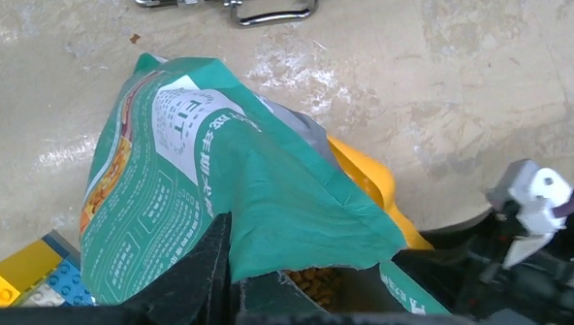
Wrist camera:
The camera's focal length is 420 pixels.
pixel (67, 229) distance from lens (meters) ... 0.445
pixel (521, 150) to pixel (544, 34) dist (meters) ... 0.154
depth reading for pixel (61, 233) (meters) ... 0.444
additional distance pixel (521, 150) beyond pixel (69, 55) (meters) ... 0.128
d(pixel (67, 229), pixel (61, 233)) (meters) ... 0.007
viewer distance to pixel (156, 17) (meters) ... 0.453
